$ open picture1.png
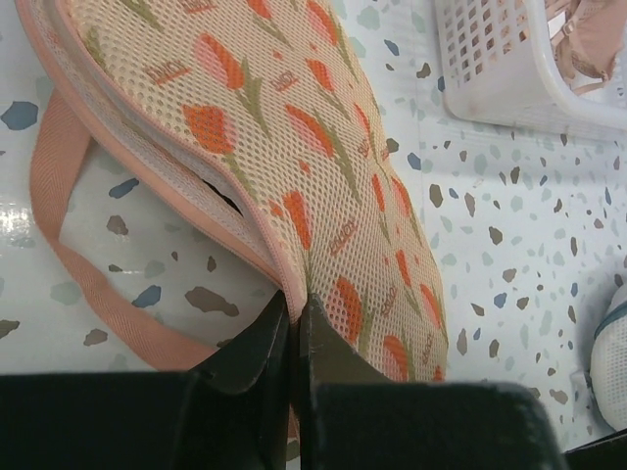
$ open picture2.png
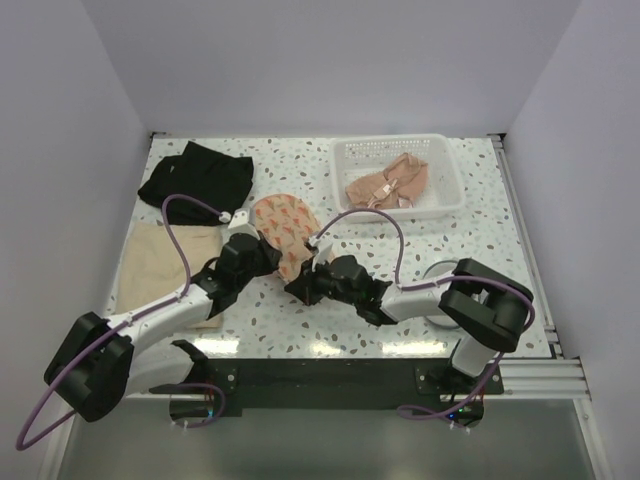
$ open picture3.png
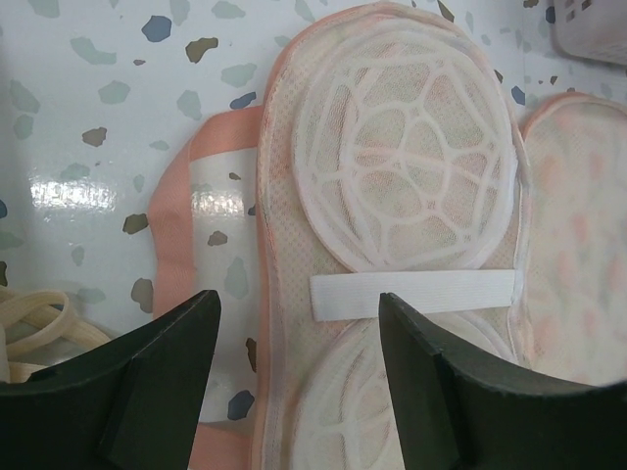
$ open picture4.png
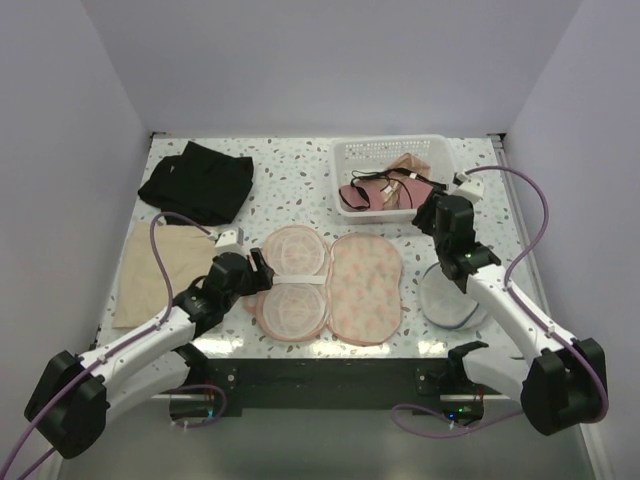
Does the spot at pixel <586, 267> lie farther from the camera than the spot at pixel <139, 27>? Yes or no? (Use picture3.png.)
Yes
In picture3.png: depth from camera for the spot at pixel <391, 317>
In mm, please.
Roughly 127 millimeters.
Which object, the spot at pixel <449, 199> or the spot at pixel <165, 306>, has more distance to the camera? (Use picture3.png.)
That's the spot at pixel <449, 199>.
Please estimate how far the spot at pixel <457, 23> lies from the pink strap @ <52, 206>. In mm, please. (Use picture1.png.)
Best guess: 300 millimeters.
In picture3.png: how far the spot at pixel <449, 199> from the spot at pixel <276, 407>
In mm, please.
The distance is about 160 millimeters.
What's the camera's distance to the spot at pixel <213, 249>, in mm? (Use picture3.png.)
About 194 millimeters.
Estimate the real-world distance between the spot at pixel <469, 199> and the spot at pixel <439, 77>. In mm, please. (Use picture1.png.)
I get 106 millimeters.
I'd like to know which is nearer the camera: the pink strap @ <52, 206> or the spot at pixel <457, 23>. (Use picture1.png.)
Going with the pink strap @ <52, 206>.
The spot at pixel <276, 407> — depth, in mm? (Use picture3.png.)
176 millimeters.
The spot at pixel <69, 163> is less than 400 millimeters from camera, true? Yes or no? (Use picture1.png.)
Yes
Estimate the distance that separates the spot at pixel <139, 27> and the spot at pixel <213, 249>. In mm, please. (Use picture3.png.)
116 millimeters
